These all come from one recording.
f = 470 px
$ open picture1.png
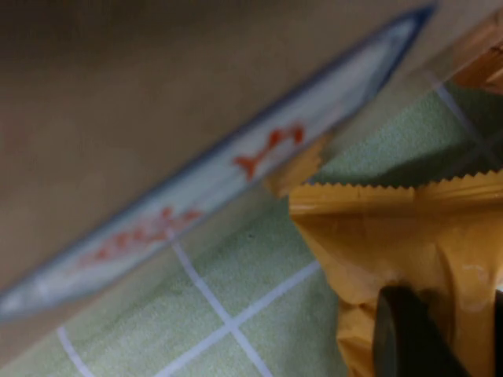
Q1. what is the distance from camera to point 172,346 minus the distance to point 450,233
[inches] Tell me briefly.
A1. Looks like 1.8 in.

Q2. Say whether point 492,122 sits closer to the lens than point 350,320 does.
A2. No.

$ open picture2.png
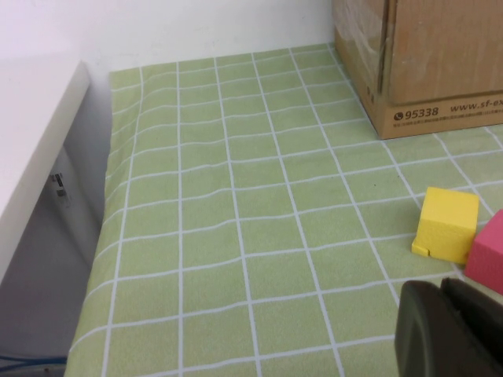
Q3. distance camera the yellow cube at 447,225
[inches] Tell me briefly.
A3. That's 12.9 in.

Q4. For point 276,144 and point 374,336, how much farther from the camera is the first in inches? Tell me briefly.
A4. Point 276,144 sits 6.7 in further back.

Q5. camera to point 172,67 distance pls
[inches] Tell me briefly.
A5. The depth is 24.7 in.

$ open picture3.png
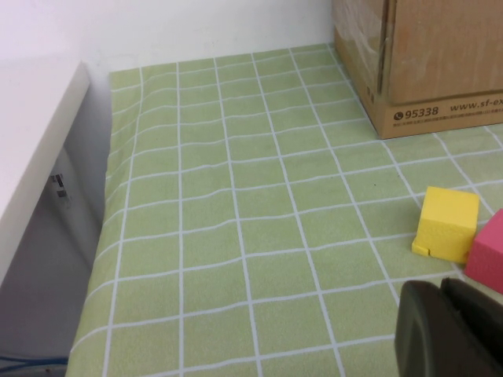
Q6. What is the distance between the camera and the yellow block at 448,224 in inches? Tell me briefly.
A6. I'd estimate 12.9 in.

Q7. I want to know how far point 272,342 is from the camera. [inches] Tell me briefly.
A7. About 12.2 in from the camera.

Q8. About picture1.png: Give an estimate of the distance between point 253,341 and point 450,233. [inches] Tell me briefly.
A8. About 3.0 in.

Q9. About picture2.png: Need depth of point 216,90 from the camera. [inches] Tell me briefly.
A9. Estimated at 22.6 in.

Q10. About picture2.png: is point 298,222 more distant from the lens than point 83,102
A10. No.

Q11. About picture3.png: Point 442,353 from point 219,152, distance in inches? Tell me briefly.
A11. The distance is about 16.1 in.

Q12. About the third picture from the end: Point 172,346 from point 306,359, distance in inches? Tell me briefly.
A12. The distance is about 1.8 in.

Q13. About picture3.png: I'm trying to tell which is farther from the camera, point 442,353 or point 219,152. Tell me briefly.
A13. Looks like point 219,152.

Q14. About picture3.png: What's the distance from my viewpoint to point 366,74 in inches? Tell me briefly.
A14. Roughly 18.5 in.

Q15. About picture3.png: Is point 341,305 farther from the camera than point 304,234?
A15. No.

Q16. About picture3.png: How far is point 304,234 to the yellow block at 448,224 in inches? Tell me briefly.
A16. Straight line: 4.2 in.

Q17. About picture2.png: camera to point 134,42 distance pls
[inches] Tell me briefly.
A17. 24.3 in from the camera.

